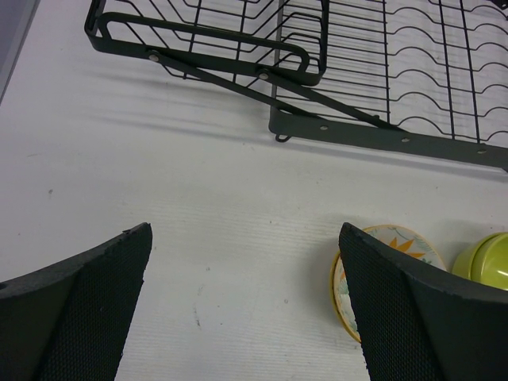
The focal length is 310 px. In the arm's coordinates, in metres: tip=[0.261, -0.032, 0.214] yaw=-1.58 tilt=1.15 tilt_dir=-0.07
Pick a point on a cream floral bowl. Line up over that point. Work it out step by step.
Cream floral bowl: pixel (401, 238)
Where the gripper would land: (225, 271)
Gap right in the image: about 0.181 m
Gap up in the image: about 0.031 m
Image right, in the arm's axes = (cos(yaw), sin(yaw)) = (cos(-1.58), sin(-1.58)) = (-0.009, -1.000)
Image up, in the arm's axes = (-sin(yaw), cos(yaw)) = (1.000, -0.009)
Move = gap right * image right + gap up * image up = 0.181 * (-0.009, -1.000) + 0.031 * (1.000, -0.009) = (0.029, -0.181) m
Goal = tip + move = (0.261, -0.032) + (0.029, -0.181) = (0.290, -0.213) m
Length of the move = sqrt(0.029^2 + (-0.181)^2) = 0.183 m
Lined up to begin with (within 0.02 m)? 0.183 >= 0.02, so no
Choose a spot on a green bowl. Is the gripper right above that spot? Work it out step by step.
Green bowl: pixel (489, 267)
Where the gripper would land: (225, 271)
Gap right in the image: about 0.304 m
Gap up in the image: about 0.002 m
Image right, in the arm's axes = (cos(yaw), sin(yaw)) = (cos(-1.58), sin(-1.58)) = (-0.009, -1.000)
Image up, in the arm's axes = (-sin(yaw), cos(yaw)) = (1.000, -0.009)
Move = gap right * image right + gap up * image up = 0.304 * (-0.009, -1.000) + 0.002 * (1.000, -0.009) = (-0.001, -0.304) m
Goal = tip + move = (0.261, -0.032) + (-0.001, -0.304) = (0.260, -0.336) m
Length of the move = sqrt((-0.001)^2 + (-0.304)^2) = 0.304 m
Lined up (within 0.02 m)? 0.304 >= 0.02, so no
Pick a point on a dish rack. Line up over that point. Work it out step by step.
Dish rack: pixel (395, 75)
Where the gripper would land: (225, 271)
Gap right in the image: about 0.225 m
Gap up in the image: about 0.260 m
Image right, in the arm's axes = (cos(yaw), sin(yaw)) = (cos(-1.58), sin(-1.58)) = (-0.009, -1.000)
Image up, in the arm's axes = (-sin(yaw), cos(yaw)) = (1.000, -0.009)
Move = gap right * image right + gap up * image up = 0.225 * (-0.009, -1.000) + 0.260 * (1.000, -0.009) = (0.258, -0.227) m
Goal = tip + move = (0.261, -0.032) + (0.258, -0.227) = (0.519, -0.259) m
Length of the move = sqrt(0.258^2 + (-0.227)^2) = 0.344 m
Lined up to begin with (within 0.02 m)? 0.344 >= 0.02, so no
